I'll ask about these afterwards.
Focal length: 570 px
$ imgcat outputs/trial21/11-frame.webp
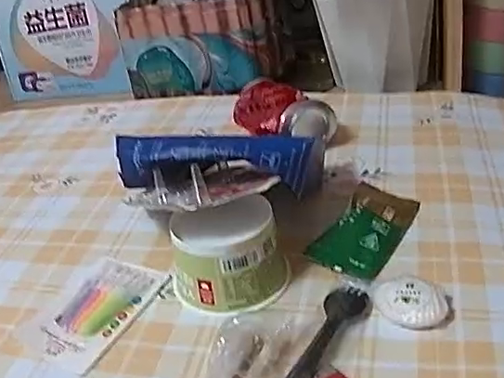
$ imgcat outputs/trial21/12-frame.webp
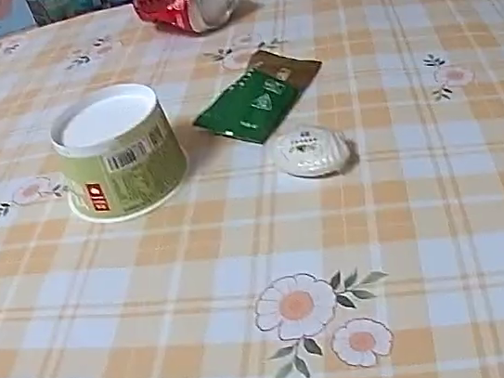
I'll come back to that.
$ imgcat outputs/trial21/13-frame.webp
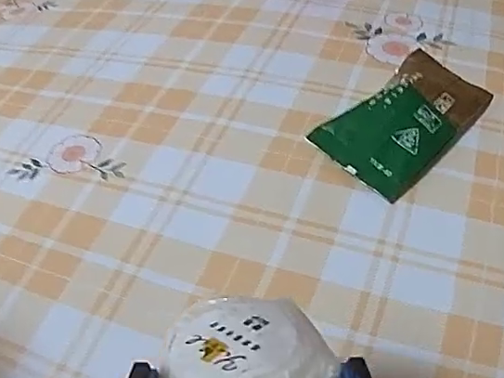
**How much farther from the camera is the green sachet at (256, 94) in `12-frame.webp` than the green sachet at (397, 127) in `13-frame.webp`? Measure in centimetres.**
11.8 centimetres.

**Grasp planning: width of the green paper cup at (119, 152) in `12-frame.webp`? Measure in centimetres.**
7.5 centimetres.

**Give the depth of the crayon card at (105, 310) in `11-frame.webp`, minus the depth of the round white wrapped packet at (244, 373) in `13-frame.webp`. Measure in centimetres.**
28.5 centimetres.

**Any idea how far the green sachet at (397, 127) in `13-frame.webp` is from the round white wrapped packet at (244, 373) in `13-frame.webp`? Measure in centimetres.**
19.6 centimetres.

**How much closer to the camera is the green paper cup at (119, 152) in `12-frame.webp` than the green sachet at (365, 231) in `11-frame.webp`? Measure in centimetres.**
10.0 centimetres.

